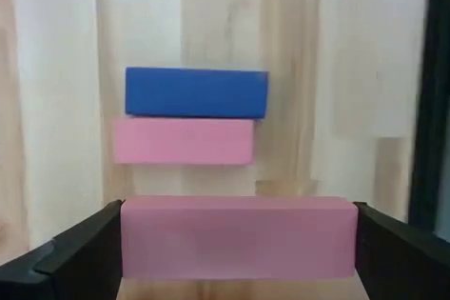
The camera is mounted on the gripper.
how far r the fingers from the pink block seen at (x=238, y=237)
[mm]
16
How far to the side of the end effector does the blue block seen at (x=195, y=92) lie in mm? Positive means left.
20
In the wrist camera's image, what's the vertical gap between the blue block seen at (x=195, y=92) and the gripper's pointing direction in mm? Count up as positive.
34
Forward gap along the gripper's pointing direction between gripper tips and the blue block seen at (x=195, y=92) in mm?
67
